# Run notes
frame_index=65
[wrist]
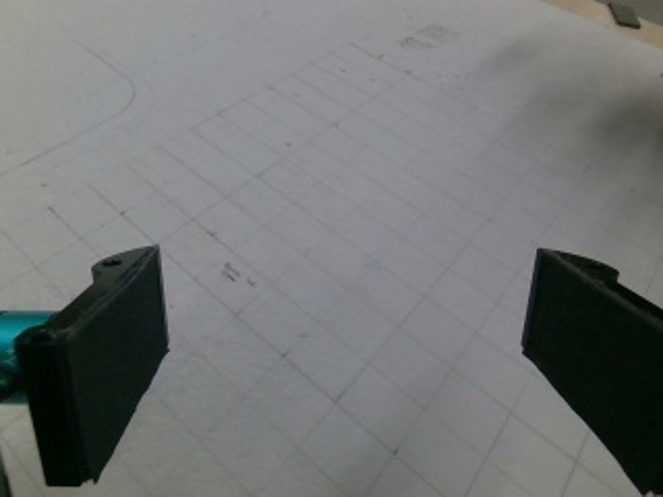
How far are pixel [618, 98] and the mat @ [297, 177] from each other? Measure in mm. Just about 240 millimetres.
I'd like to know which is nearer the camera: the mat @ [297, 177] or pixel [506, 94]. Closer: the mat @ [297, 177]
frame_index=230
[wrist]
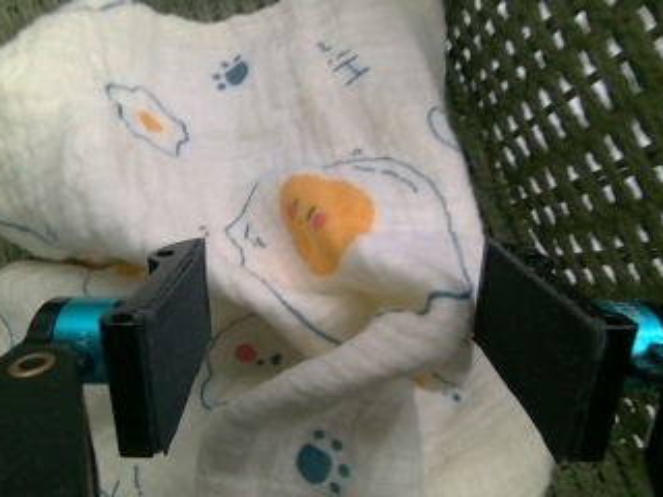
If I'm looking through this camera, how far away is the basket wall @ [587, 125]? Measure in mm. 154 millimetres, roughly.
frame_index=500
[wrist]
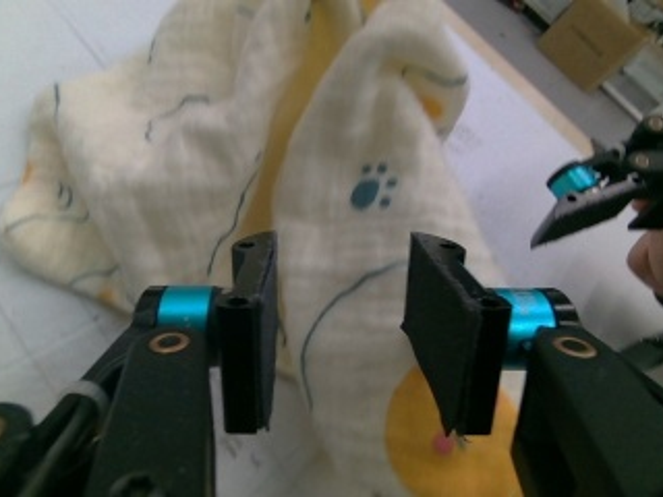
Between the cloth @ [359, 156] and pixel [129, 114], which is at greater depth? It's pixel [129, 114].
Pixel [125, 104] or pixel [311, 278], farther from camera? Pixel [125, 104], I'd say.
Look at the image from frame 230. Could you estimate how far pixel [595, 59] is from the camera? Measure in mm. 143 millimetres.
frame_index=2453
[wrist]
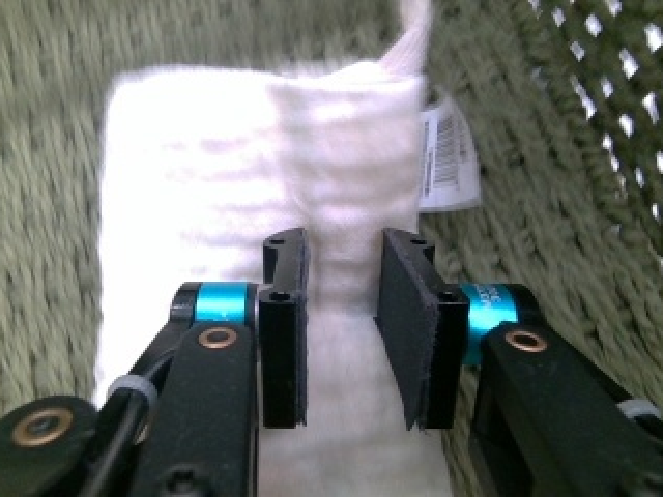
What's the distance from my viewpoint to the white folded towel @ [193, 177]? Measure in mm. It's 129 millimetres away.
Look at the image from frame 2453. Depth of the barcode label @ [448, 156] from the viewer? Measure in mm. The camera is 131 millimetres from the barcode label @ [448, 156].
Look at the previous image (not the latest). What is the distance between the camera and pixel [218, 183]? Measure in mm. It's 125 millimetres away.
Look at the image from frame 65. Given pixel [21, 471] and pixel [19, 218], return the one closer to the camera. Pretty sure it's pixel [21, 471].
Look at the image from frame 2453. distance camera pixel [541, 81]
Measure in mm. 135 millimetres, roughly.
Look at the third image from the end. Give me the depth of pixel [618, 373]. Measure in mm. I'd say 70 millimetres.
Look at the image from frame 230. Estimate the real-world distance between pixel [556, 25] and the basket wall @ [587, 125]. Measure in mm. ~34 millimetres
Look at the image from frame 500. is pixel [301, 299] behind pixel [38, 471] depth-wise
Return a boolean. true
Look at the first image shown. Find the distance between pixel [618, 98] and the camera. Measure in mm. It's roughly 316 millimetres from the lens.
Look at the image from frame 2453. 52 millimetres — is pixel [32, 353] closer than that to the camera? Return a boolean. false
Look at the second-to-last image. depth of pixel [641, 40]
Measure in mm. It's about 2486 millimetres away.
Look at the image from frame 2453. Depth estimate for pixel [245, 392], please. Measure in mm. Approximately 59 millimetres.
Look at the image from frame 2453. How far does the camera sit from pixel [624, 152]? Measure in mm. 120 millimetres, roughly.
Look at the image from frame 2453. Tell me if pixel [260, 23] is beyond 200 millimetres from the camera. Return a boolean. false
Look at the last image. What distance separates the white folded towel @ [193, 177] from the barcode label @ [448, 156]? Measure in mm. Roughly 74 millimetres in a straight line.
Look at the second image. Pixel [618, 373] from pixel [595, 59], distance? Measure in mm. Just about 113 millimetres.
